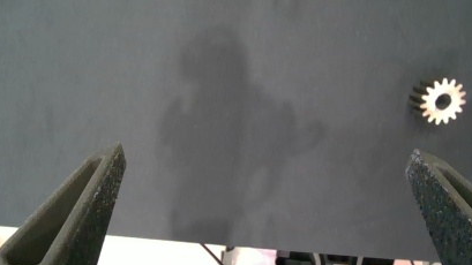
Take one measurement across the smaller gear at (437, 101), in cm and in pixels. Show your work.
Actual size ~ 3.6 cm
Edge pixels: (435, 82), (441, 121)
Apparent size = sqrt((441 - 435)**2 + (121 - 82)**2) = 39 px
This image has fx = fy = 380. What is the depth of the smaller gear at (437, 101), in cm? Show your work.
Distance from the camera = focal length * actual size / apparent size = 380 * 3.6 / 39 = 35.1 cm
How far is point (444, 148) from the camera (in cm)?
38.0
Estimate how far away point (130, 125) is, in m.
0.368
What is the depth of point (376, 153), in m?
0.382
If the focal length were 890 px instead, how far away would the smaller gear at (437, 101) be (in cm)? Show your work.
Distance from the camera = focal length * actual size / apparent size = 890 * 3.6 / 39 = 82.2 cm
